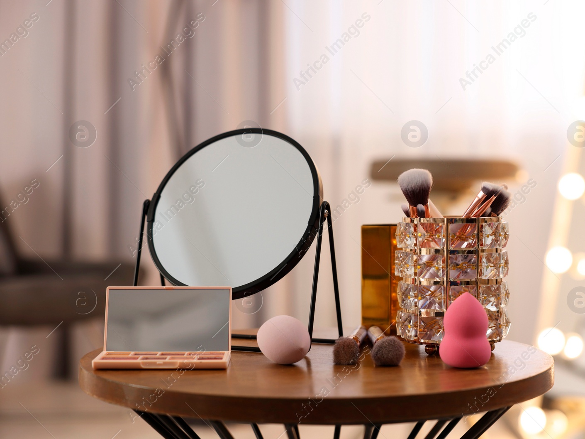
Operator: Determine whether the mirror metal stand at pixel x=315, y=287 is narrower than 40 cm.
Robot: yes
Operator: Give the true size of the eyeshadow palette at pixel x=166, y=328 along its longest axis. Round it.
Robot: 10 cm or so.
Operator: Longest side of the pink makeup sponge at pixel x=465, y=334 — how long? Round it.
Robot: My estimate is 6 cm.
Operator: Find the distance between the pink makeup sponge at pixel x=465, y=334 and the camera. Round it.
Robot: Around 54 cm.
